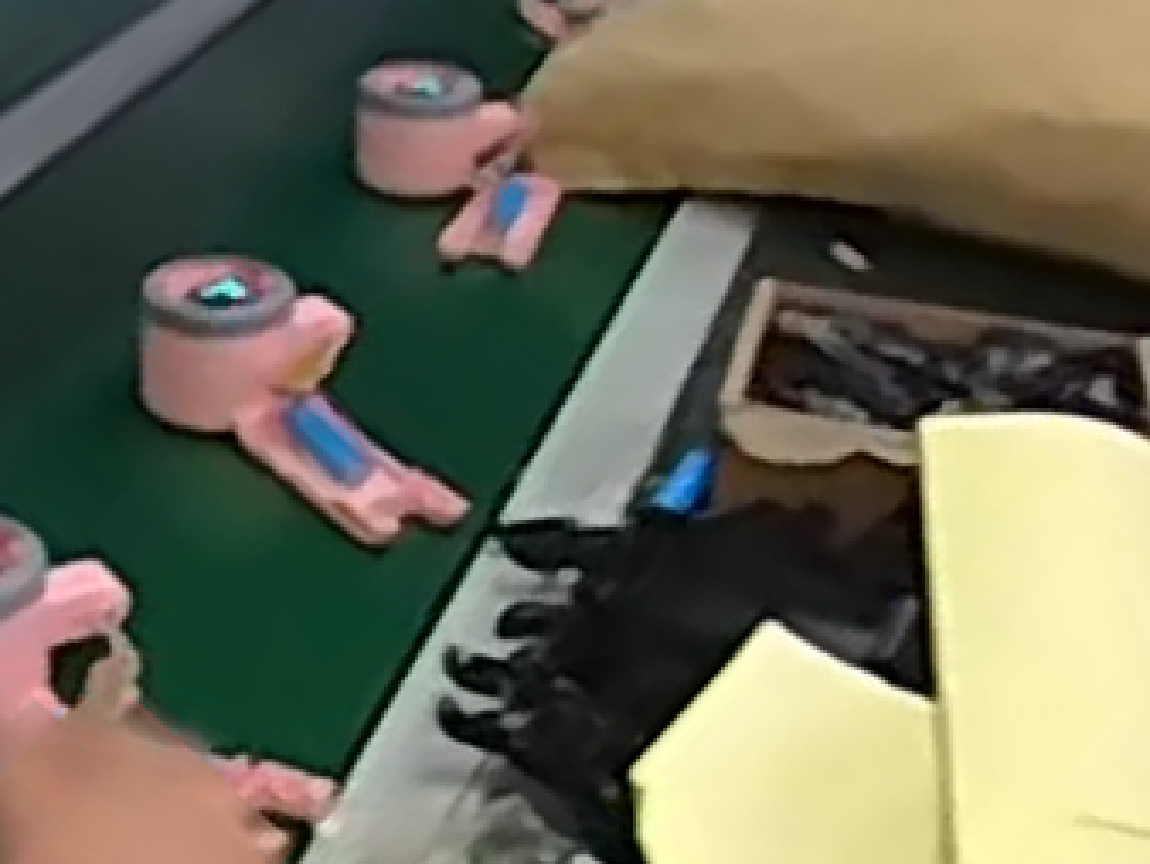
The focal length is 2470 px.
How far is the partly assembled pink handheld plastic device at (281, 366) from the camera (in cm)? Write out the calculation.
Edge pixels: (140, 305), (466, 503)
Real size ≈ 14.1 cm
Size in the image = sqrt((466 - 140)^2 + (503 - 305)^2) = 381 px
Depth = focal length * real size / size in the image = 2470 * 14.1 / 381 = 91.4 cm
